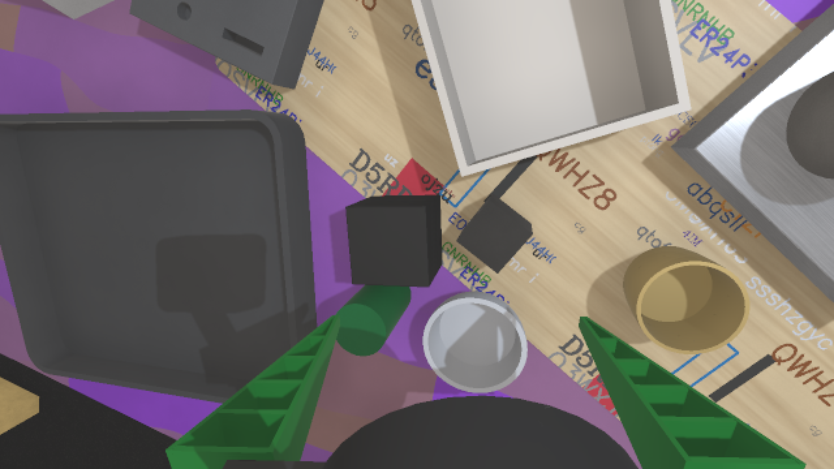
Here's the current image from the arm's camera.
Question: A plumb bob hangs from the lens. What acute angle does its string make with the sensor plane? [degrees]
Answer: ~71 degrees

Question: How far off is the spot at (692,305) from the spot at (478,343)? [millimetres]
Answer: ~126mm

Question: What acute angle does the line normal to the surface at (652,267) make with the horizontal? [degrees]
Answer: ~0 degrees

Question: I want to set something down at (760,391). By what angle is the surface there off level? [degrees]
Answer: ~0 degrees

